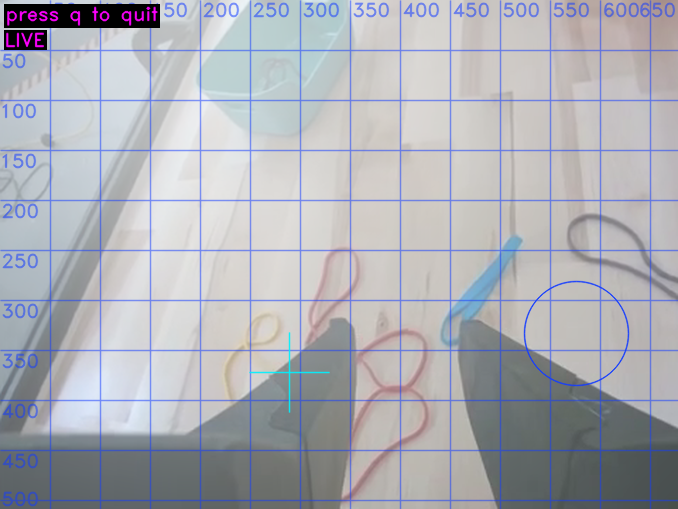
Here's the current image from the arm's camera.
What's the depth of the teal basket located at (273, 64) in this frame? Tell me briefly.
It's 47.4 centimetres away.
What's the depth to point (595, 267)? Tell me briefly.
The camera is 26.7 centimetres from point (595, 267).
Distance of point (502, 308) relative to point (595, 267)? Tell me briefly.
Just about 6.1 centimetres.
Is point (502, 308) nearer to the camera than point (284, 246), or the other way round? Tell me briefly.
That would be point (502, 308).
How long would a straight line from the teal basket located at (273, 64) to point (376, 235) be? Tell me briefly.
That's roughly 24.6 centimetres.
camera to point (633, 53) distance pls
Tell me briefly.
I'd estimate 33.6 centimetres.
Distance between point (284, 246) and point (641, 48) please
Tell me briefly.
My estimate is 31.4 centimetres.
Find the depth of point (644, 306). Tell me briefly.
Approximately 24.7 centimetres.
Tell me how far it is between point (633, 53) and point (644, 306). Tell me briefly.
Around 21.0 centimetres.
